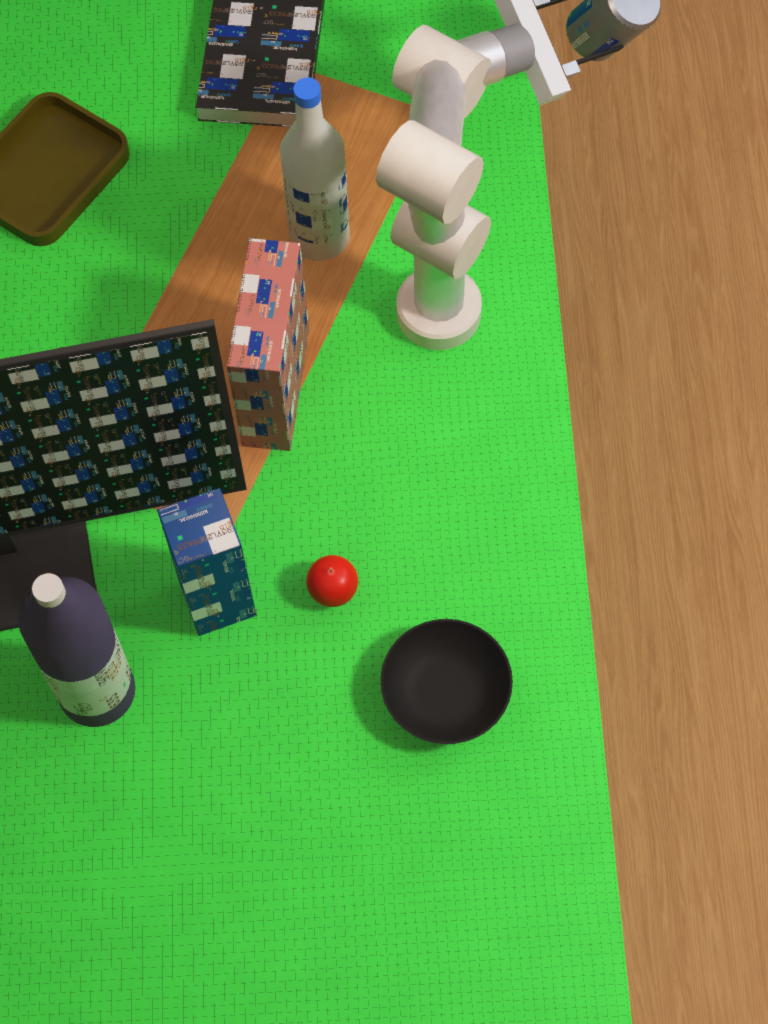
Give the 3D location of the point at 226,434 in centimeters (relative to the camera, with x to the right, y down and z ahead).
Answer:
(-16.8, -8.3, 200.2)

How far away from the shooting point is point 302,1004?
197.5cm

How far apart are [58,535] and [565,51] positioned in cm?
171.0

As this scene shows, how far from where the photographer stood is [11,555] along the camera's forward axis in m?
2.18

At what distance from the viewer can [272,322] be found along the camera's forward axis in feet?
6.83

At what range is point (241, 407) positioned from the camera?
215.0 cm

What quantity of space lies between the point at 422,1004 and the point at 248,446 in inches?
26.99

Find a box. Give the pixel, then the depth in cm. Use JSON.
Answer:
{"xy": [208, 561], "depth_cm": 197.3}

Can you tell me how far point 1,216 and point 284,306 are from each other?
0.48 meters

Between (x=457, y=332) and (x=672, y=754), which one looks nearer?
(x=457, y=332)

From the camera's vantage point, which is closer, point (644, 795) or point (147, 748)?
point (147, 748)

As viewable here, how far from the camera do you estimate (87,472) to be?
201.5cm

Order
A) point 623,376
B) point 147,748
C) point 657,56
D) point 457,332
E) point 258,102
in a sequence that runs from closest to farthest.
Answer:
point 147,748
point 457,332
point 258,102
point 623,376
point 657,56

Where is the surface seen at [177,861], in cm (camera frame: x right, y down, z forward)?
(-22.5, 38.1, 204.0)

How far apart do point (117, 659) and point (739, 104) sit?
191.8 centimetres

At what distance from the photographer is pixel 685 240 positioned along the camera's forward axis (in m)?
3.30

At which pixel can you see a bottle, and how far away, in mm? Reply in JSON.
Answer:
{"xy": [314, 178], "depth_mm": 2185}

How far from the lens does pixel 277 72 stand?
2434 mm

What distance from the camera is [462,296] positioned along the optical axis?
7.385 feet
